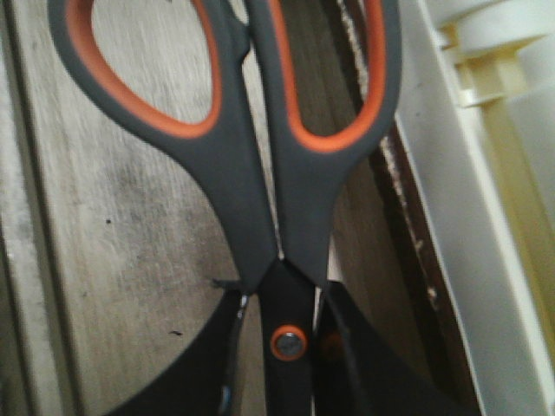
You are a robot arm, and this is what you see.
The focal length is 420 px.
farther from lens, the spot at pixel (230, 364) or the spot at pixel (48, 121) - The spot at pixel (48, 121)
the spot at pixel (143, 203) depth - 209 mm
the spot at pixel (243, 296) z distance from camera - 105 mm
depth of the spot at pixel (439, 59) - 138 mm
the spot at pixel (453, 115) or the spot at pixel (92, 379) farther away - The spot at pixel (92, 379)
